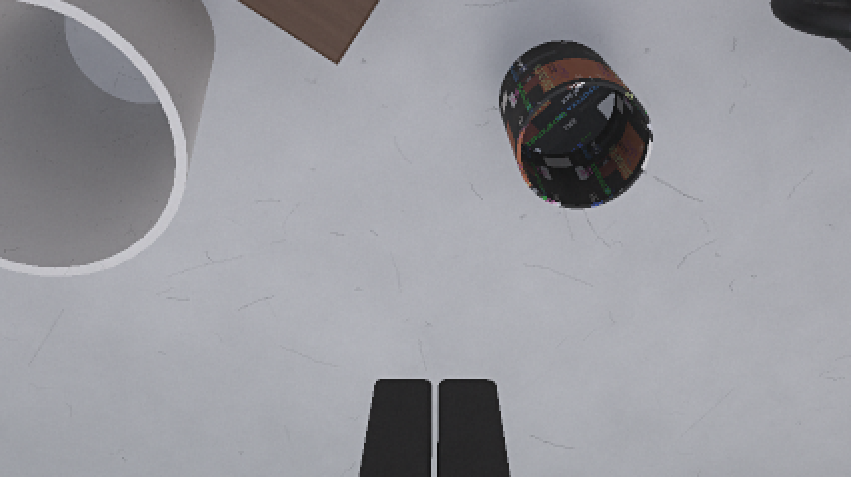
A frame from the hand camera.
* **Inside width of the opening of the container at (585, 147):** 0.05 m
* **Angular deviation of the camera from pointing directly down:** 29 deg
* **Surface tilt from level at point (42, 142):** 83 deg
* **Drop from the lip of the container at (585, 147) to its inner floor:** 0.05 m
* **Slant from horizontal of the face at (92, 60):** 0 deg
